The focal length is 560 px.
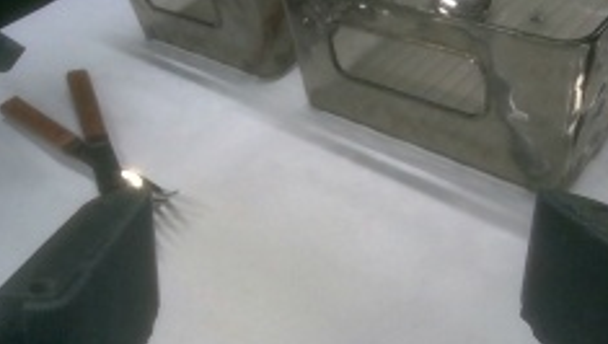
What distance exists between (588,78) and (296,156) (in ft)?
0.468

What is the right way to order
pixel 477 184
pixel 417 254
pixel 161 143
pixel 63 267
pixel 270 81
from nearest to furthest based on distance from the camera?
pixel 63 267
pixel 417 254
pixel 477 184
pixel 161 143
pixel 270 81

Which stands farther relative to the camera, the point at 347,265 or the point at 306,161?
the point at 306,161

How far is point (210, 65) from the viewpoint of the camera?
15.08 inches

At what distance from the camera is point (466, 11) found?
34.7 centimetres

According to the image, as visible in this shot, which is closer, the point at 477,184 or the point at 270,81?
the point at 477,184

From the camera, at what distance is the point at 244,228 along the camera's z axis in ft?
0.870

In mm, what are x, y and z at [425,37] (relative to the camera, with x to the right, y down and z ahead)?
(49, -54, 228)

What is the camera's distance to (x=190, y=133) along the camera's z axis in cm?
33.1

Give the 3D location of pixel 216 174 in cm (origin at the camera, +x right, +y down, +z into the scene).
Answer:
(-4.7, 0.1, 29.8)

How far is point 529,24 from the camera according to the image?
337 millimetres

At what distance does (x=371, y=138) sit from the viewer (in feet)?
0.964

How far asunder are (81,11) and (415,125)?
1.189 feet

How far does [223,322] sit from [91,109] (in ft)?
0.614

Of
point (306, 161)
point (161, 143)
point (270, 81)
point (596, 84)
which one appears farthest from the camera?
point (270, 81)

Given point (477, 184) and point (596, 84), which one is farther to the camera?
point (477, 184)

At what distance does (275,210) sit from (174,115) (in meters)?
0.116

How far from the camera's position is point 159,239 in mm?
271

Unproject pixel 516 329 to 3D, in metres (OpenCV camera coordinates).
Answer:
(0.076, 0.057, 0.202)

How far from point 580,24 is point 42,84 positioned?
36.4 cm

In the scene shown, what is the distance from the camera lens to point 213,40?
0.367 meters

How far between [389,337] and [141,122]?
0.214 m

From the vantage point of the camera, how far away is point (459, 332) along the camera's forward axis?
0.206m
